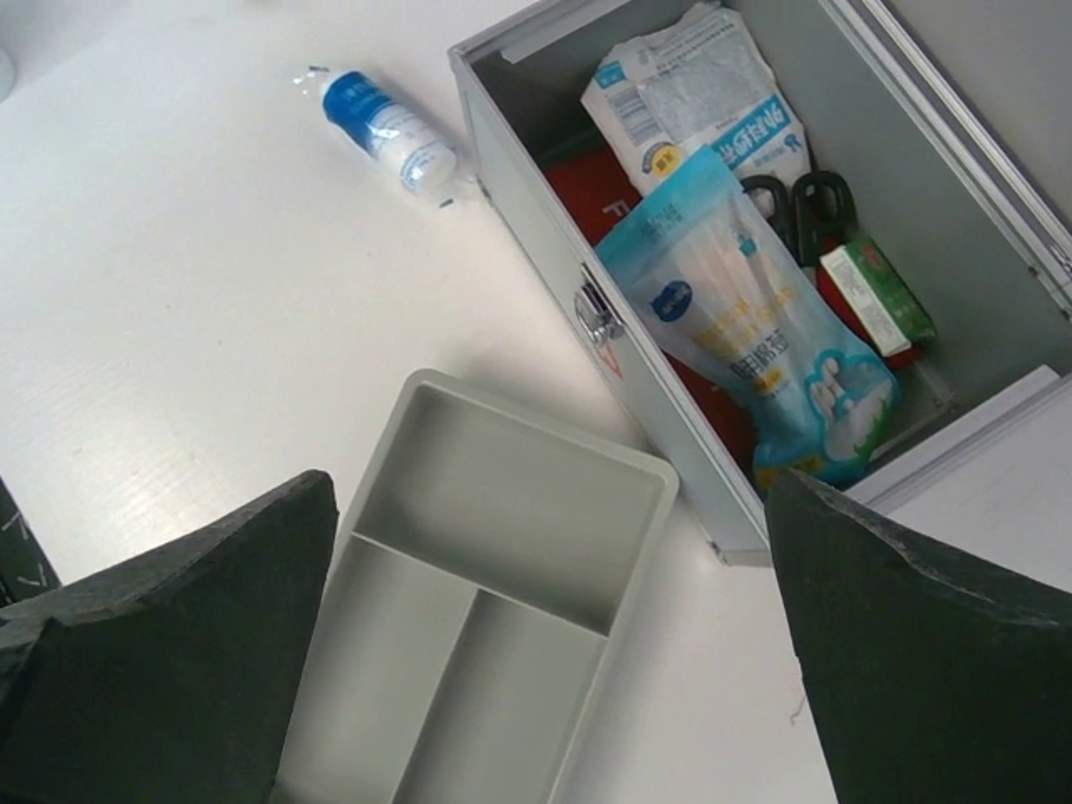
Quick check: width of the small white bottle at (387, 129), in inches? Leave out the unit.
1.3

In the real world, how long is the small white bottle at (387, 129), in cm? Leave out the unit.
10.8

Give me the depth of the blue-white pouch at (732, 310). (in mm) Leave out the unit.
338

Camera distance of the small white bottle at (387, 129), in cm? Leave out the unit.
38.8

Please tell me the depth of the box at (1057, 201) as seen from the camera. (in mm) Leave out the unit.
311

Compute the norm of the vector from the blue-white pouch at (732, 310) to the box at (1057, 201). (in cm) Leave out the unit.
14.6

